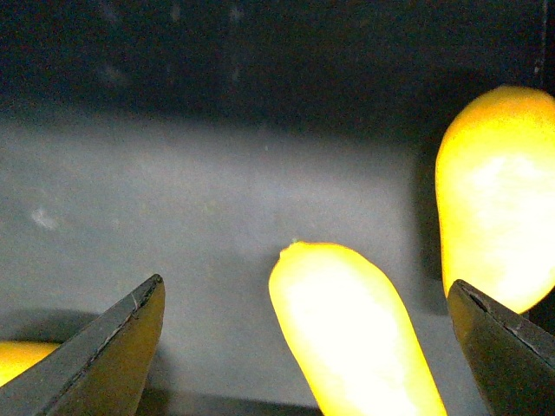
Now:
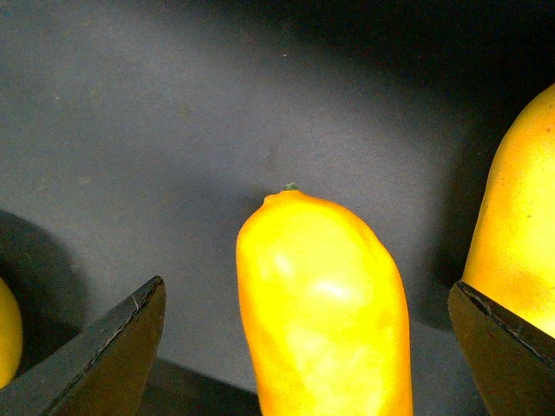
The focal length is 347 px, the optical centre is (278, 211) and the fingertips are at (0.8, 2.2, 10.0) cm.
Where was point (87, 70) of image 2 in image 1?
[132, 197]
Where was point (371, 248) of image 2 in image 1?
[367, 269]
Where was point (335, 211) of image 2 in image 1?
[334, 248]
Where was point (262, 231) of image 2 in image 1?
[285, 276]
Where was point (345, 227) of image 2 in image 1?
[345, 259]
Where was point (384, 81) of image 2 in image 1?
[343, 147]
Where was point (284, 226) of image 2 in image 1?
[299, 270]
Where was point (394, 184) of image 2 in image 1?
[371, 216]
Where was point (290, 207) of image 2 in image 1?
[301, 254]
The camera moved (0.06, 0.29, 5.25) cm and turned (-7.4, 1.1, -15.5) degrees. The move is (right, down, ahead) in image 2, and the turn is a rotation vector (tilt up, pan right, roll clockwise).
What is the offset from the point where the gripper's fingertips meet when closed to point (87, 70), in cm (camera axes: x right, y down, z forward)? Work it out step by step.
Match in image 1: (132, 197)
Lens distortion: small
Corrected for the turn = (132, 197) rotated by (7.4, -1.1, 15.5) degrees = (136, 111)
Parallax in x = 136 - 87 = 49 px
Pixels from centre = 136 - 278 = -142 px
Depth = (focal length * move right - pixels from centre * move ahead) / parallax = (347 * 0.06 - (-142) * 5.25) / 49 = (20.82 - (-745.5)) / 49 = 766.32 / 49 = 15.6 cm
Right of the camera: about -8.7 cm
Down from the camera: about -6.5 cm
From the fingertips = (right, down, depth) - fingertips = (-8.7, -6.5, 15.6) - (0.8, 2.2, 10.0) = (-9.5, -8.7, 5.6) cm
Would closing now pinch that exact spot? no
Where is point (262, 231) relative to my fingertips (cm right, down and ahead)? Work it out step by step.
Match in image 1: (285, 276)
Lens distortion: small
Corrected for the turn = (285, 276) rotated by (7.4, -1.1, 15.5) degrees = (267, 230)
Parallax in x = 267 - 262 = 5 px, too small to triangulate
Estimated depth: about 11.2 cm
Right of the camera = (x - centre x) * depth / focal length = (262 - 278) * 11.2 / 347 = -0.5 cm
Down from the camera = (y - centre y) * depth / focal length = (231 - 211) * 11.2 / 347 = 0.6 cm
From the fingertips = (right, down, depth) - fingertips = (-0.5, 0.6, 11.2) - (0.8, 2.2, 10.0) = (-1.3, -1.6, 1.2) cm
Would closing now pinch that exact spot? no
